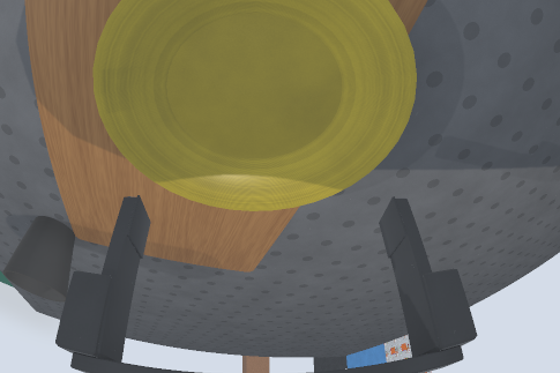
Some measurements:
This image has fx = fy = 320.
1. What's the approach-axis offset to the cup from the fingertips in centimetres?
3.6
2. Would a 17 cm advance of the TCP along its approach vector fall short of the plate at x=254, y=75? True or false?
False.
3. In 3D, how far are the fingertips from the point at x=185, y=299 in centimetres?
41.9
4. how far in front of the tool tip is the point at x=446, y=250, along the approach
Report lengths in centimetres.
8.8
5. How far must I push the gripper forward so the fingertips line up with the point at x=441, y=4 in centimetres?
8.2
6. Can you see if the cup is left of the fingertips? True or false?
True.
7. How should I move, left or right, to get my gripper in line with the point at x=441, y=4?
right
